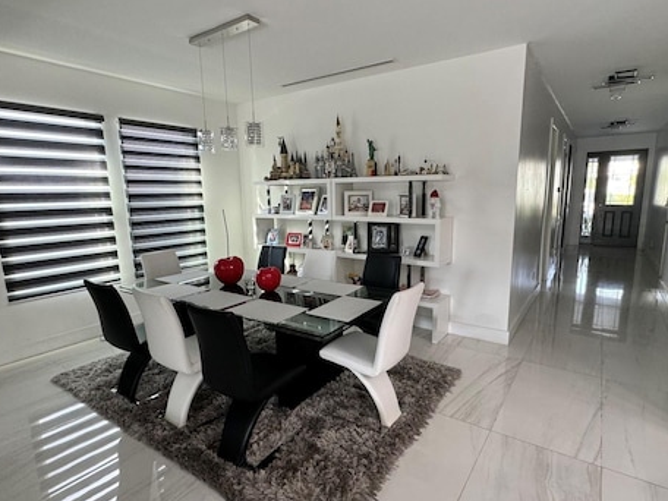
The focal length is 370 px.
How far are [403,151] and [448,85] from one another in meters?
0.71

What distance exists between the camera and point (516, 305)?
3.67 m

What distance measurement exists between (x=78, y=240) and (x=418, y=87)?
3.63 m

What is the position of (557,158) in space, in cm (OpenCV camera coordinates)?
(324, -132, 533)

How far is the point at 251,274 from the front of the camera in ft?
11.3

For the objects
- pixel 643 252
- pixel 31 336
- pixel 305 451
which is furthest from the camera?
pixel 643 252

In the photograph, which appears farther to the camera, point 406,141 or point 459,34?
point 406,141

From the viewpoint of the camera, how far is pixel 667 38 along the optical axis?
291 cm

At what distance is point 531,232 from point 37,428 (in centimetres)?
462

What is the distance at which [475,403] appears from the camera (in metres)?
2.49

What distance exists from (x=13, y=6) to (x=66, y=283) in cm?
231

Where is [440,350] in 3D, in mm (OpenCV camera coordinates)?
(964, 908, 3317)

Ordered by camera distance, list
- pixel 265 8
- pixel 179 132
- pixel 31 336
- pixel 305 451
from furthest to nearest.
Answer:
pixel 179 132 > pixel 31 336 > pixel 265 8 > pixel 305 451

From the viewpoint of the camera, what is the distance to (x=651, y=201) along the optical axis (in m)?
7.16

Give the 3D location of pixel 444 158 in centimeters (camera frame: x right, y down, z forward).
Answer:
(106, -87, 353)

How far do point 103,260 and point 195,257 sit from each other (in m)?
1.10

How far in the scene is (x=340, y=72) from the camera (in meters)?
3.71

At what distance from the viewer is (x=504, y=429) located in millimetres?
2204

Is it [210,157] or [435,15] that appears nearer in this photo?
[435,15]

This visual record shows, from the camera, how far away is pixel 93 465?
2037 millimetres

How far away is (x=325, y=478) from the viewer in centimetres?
183

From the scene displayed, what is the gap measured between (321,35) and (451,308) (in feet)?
8.84

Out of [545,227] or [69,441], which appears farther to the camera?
[545,227]
